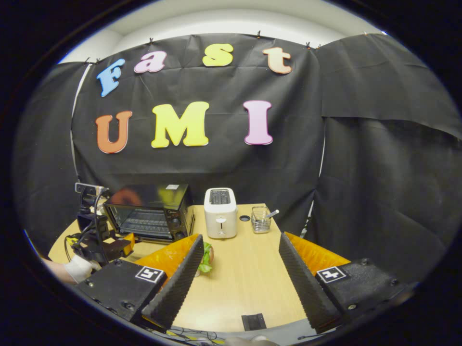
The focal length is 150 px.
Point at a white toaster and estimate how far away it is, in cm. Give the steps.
Pixel: (221, 204)
Edge pixels: (204, 212), (236, 212)
Apparent span = 236 - 204 = 32 px
Real span ~ 11.6 cm
Distance from the camera = focal length * real span / apparent span = 150 * 11.6 / 32 = 54.4 cm
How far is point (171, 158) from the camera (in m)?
0.867
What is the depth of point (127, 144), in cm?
80.2
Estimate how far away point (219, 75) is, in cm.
73.6
